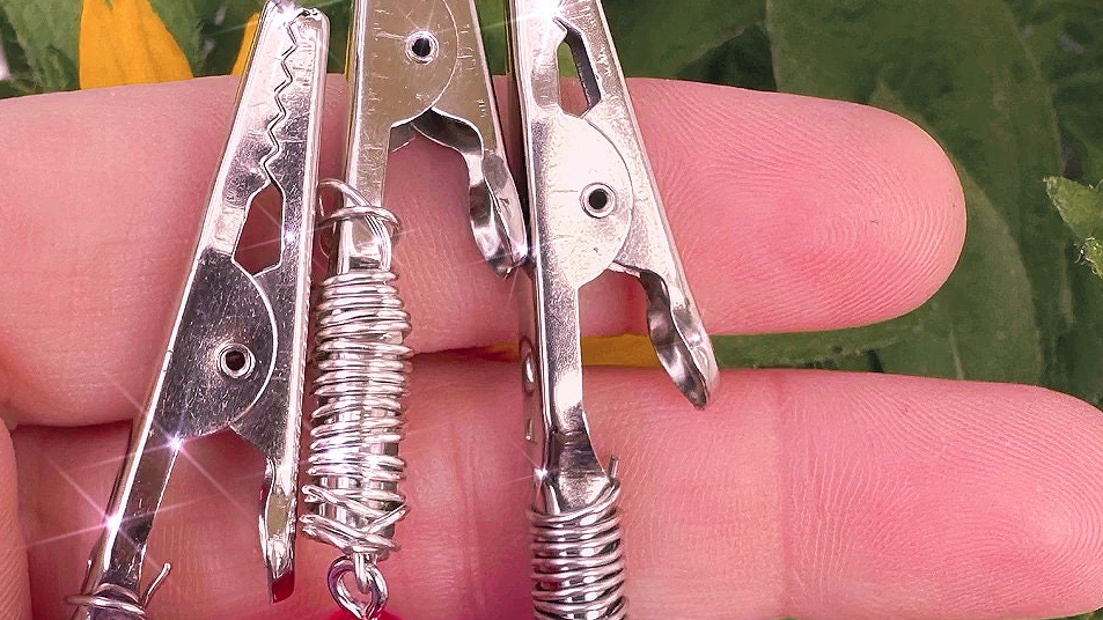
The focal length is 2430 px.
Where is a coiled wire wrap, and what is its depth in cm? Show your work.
Pixel: (359, 411)
Edge pixels: (350, 184), (354, 611)
Size in pixels = sqrt((354 - 350)**2 + (611 - 184)**2) = 427 px
Actual size ~ 2.6 cm
Distance from the camera = focal length * actual size / size in pixels = 2430 * 2.6 / 427 = 14.8 cm
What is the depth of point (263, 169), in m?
0.151
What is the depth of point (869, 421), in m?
0.154
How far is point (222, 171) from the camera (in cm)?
15.0
